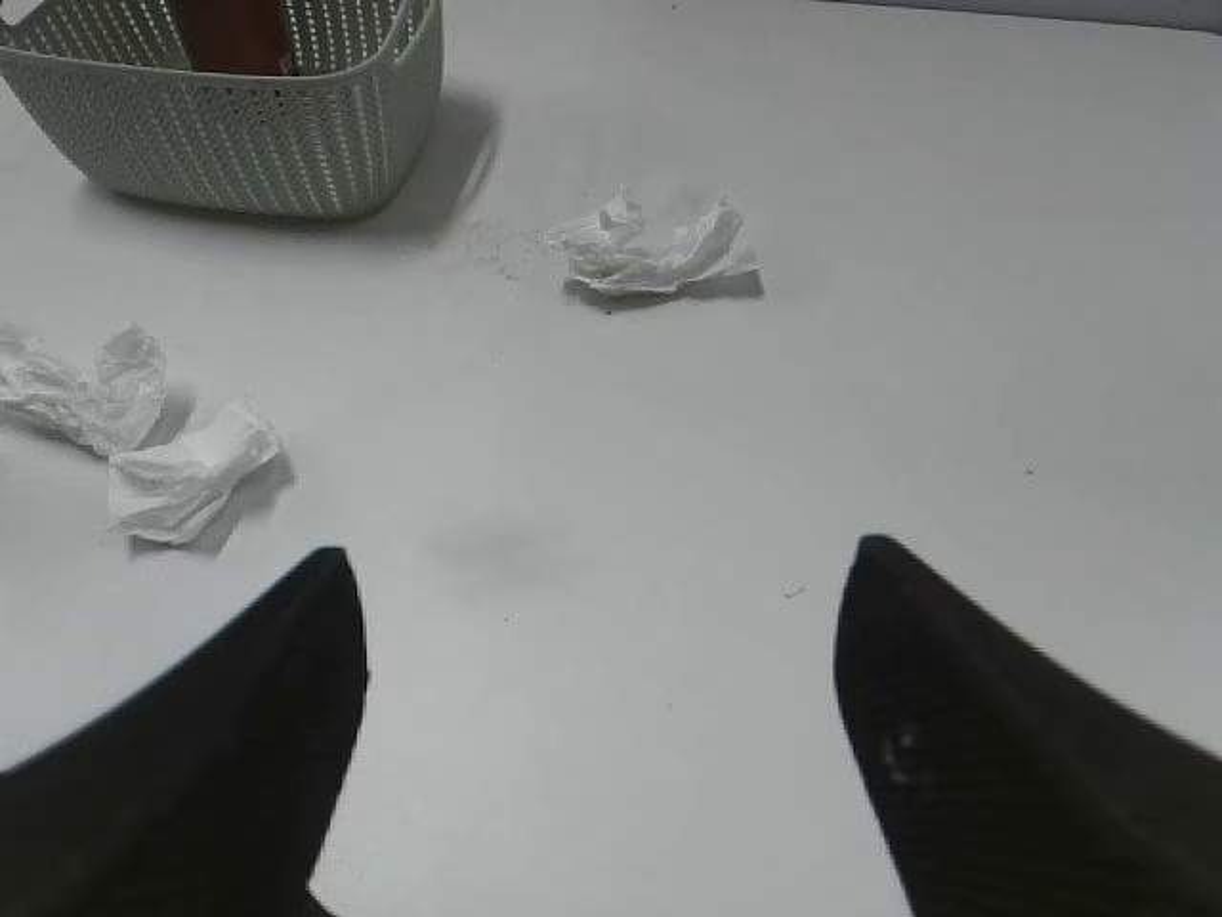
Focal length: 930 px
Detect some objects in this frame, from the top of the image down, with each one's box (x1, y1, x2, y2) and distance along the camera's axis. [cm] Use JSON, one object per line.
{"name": "gray plastic basket", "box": [0, 0, 443, 218], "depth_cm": 42.1}
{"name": "brown object", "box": [172, 0, 294, 76], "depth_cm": 53.0}
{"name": "crumpled white tissue", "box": [544, 187, 758, 296], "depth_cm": 44.1}
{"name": "crumpled white tissue", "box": [0, 325, 166, 457], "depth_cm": 40.1}
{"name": "crumpled white tissue", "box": [109, 399, 281, 544], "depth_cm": 37.6}

